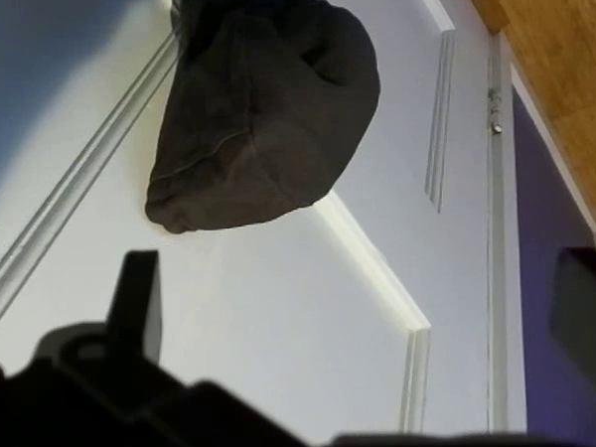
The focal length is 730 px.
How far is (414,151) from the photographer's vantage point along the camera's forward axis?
2.933 feet

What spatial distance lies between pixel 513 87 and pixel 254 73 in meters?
1.094

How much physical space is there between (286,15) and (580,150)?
1.335 metres

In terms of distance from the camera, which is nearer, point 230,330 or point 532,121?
point 230,330

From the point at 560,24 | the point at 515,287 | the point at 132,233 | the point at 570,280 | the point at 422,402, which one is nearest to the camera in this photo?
the point at 570,280

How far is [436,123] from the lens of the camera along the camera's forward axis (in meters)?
1.003

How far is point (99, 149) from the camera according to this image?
0.439 metres

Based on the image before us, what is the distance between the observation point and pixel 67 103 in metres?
0.430

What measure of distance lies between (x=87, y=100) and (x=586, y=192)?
1495 millimetres

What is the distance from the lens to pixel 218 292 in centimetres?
48.1

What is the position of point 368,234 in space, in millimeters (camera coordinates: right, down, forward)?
(64, 10, 697)

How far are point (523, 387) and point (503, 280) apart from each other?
0.466ft

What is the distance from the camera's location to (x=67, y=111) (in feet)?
1.405

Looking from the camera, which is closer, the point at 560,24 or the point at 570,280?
the point at 570,280

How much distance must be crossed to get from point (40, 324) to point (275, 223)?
26.0cm

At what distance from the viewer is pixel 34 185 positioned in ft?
1.270

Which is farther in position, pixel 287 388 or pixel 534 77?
pixel 534 77

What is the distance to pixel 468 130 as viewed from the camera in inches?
43.51

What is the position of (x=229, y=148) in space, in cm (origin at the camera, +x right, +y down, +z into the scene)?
(-4.0, -4.4, 42.5)

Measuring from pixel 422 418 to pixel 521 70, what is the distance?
1060 mm

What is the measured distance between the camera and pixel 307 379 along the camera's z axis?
536 mm

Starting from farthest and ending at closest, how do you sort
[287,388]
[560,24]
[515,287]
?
1. [560,24]
2. [515,287]
3. [287,388]

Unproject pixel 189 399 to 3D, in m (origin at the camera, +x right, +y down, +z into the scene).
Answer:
(-0.014, 0.023, 0.095)
